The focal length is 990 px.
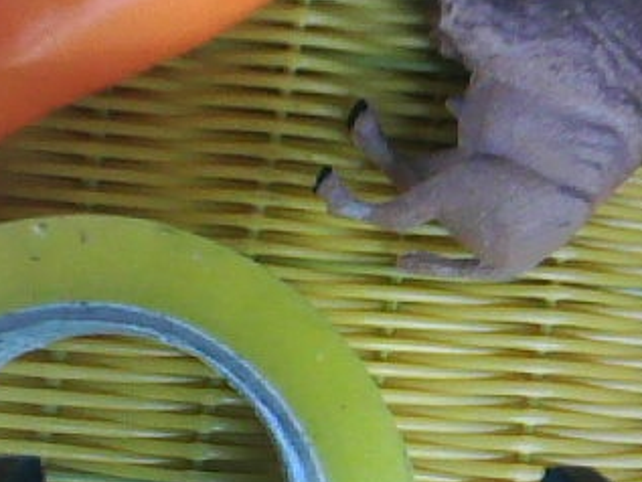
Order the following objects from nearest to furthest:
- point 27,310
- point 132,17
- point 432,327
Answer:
point 27,310 → point 132,17 → point 432,327

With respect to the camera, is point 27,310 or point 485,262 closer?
point 27,310

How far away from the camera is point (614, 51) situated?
7.94 inches

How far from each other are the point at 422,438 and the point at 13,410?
8.8 centimetres

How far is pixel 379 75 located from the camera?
0.742ft

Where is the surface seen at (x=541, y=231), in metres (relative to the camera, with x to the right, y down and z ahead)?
(0.046, -0.002, 0.208)

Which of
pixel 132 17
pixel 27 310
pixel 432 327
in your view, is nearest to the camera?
pixel 27 310

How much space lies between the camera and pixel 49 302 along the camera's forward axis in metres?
0.163

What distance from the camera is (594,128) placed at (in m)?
0.203

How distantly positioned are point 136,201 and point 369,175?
0.169 ft

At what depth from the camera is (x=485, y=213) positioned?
0.207 m

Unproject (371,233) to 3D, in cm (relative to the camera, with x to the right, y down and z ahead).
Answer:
(1.1, -0.2, 22.2)

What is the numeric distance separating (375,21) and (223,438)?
0.324 ft

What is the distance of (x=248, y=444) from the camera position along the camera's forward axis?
212mm

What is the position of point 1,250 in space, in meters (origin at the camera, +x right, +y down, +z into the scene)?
(-0.053, 0.002, 0.163)

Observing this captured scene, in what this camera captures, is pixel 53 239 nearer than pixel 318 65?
Yes

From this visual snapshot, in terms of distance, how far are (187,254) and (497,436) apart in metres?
0.088

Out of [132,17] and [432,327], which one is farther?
[432,327]

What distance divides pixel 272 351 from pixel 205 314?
1.3cm

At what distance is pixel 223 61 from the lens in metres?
0.222

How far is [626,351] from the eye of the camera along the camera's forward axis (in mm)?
224

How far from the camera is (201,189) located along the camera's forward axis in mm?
217

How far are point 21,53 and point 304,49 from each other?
0.065 metres
